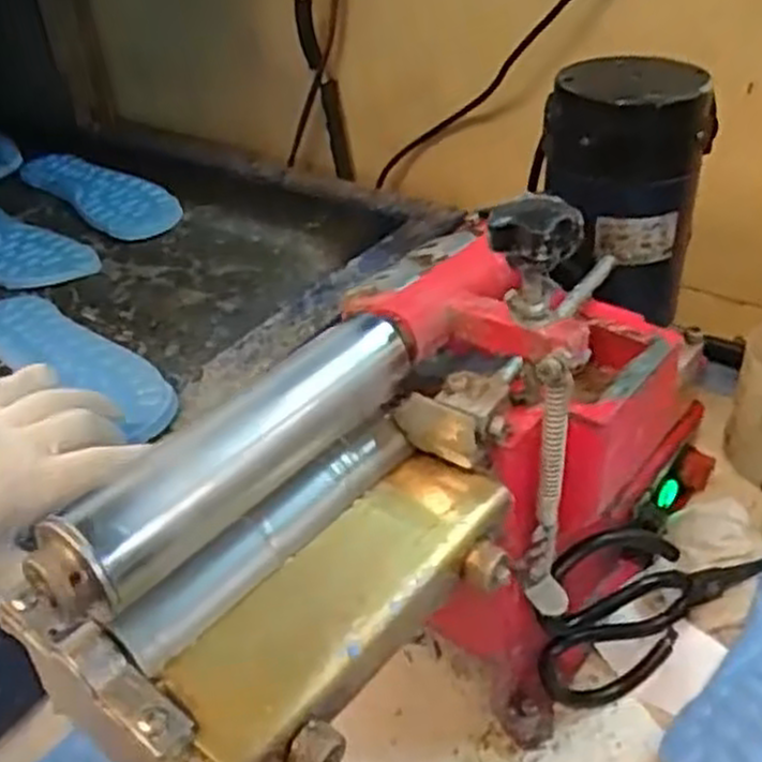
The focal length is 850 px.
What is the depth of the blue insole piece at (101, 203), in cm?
86.0
